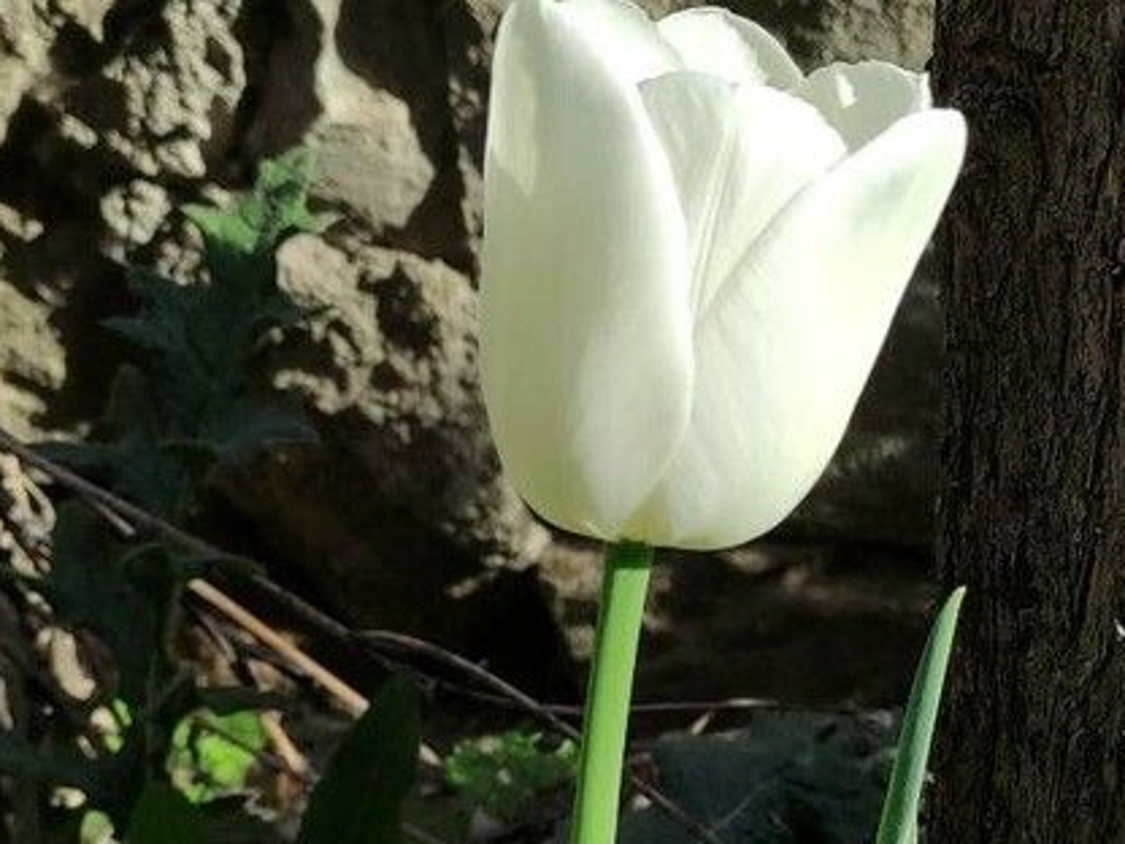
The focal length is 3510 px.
I want to know how far the spot at pixel <755, 469> is from the tulip petal at <799, 339>. Roughly is fine. Say it as you would aloud.
Answer:
Two centimetres.
Which is further into the scene, the spot at pixel <755, 469> or the spot at pixel <1039, 204>?
Answer:
The spot at pixel <1039, 204>.
Compared with the tulip petal at <799, 339>, is the spot at pixel <1037, 466> farther from the camera?
Answer:
Yes.
is the spot at pixel <1061, 588> further away than 90 centimetres from cam
Answer:
No.
